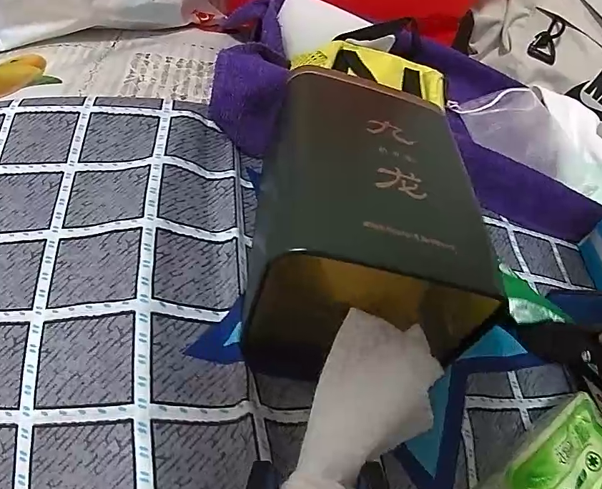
> Quick sanity check: the spot at pixel (542, 368) more than 100 mm out from the camera? Reply YES or NO.
YES
> Quick sanity check: the spot at pixel (94, 210) more than 80 mm out from the camera? Reply YES or NO.
YES
> Quick sanity check: the spot at pixel (275, 106) more than 100 mm out from the camera? Reply YES or NO.
YES
